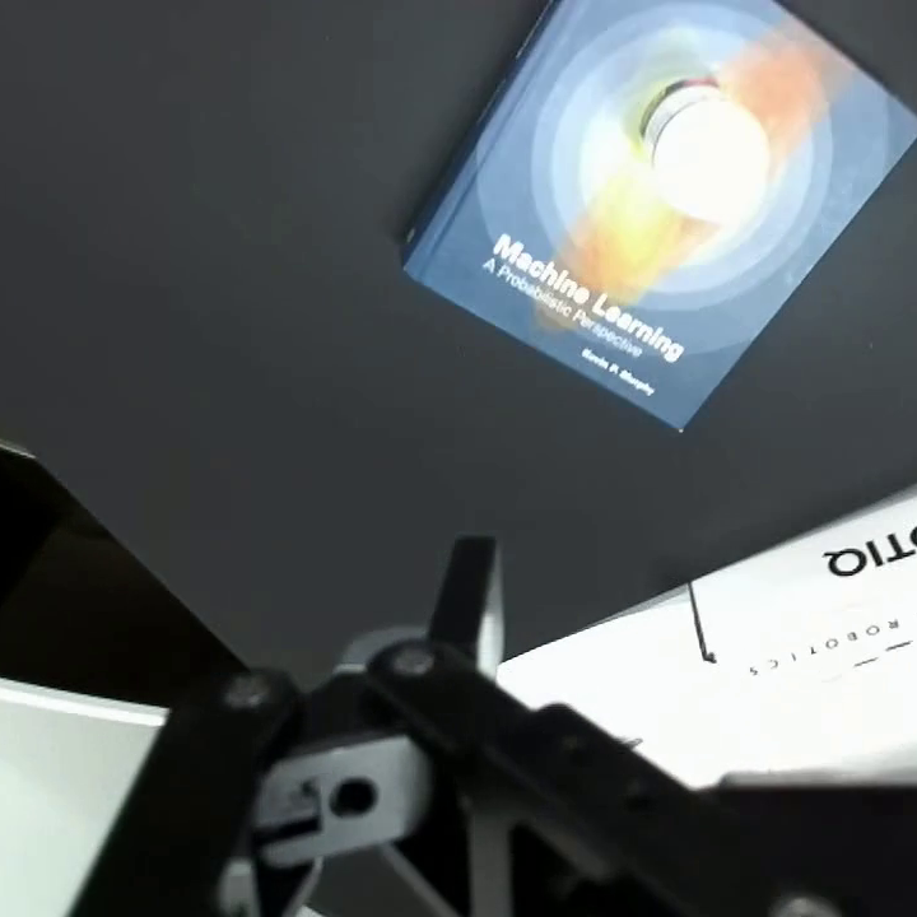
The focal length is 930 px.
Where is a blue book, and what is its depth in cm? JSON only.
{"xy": [687, 144], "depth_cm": 44.3}
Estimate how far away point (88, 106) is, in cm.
53.4
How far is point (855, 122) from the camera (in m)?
0.52
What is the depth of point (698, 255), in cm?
55.9
